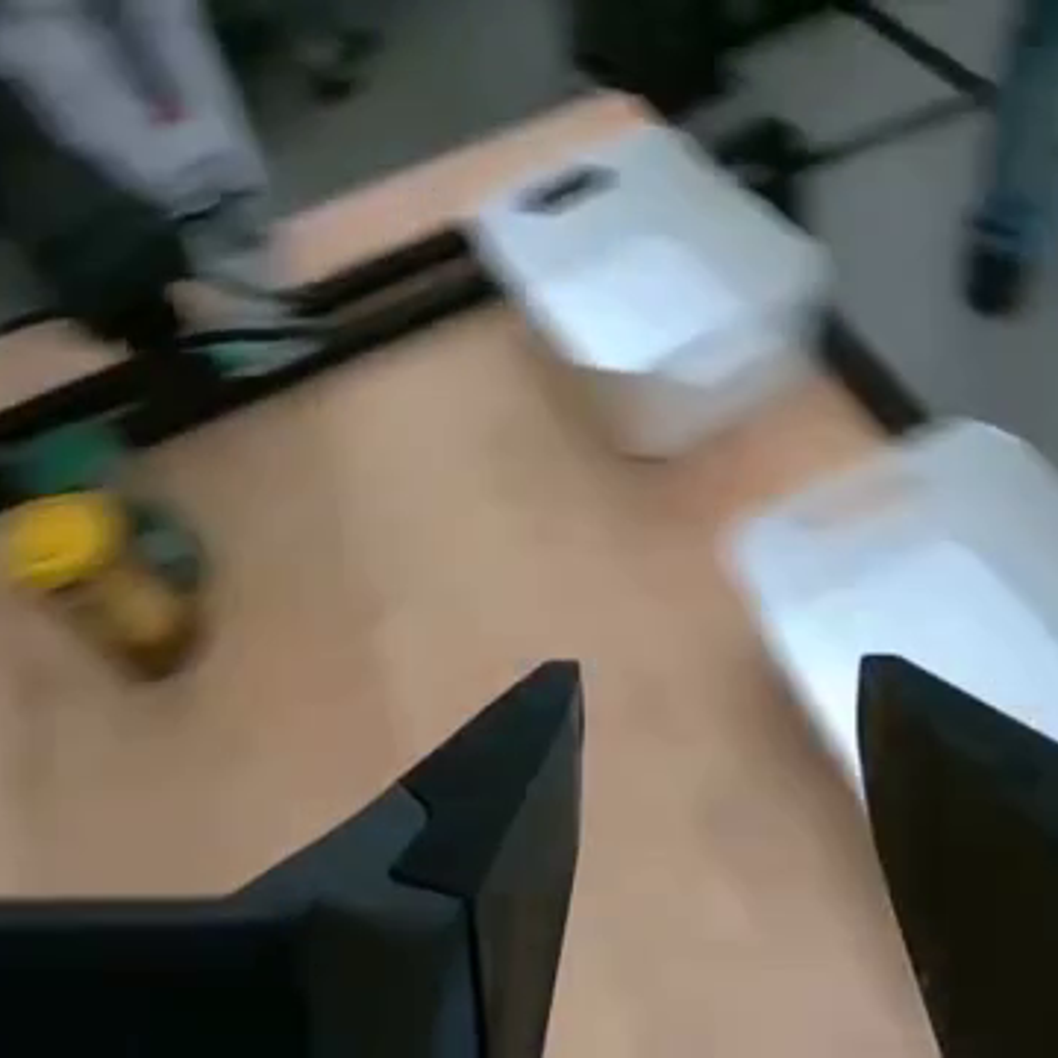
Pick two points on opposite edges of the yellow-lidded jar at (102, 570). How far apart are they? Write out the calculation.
Actual size ≈ 10.8 cm
Edges: (21, 507), (192, 640)
Size in the image = √((192 - 21)² + (640 - 507)²) = 217 px
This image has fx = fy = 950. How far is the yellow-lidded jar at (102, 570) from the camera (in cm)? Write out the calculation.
Distance = focal length · actual size / size in the image = 950 · 10.8 / 217 = 47.3 cm
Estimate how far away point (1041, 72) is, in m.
1.570
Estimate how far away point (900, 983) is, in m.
0.375
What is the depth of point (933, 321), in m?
1.712
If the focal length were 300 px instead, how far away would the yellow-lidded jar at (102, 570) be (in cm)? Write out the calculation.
Distance = focal length · actual size / size in the image = 300 · 10.8 / 217 = 14.9 cm
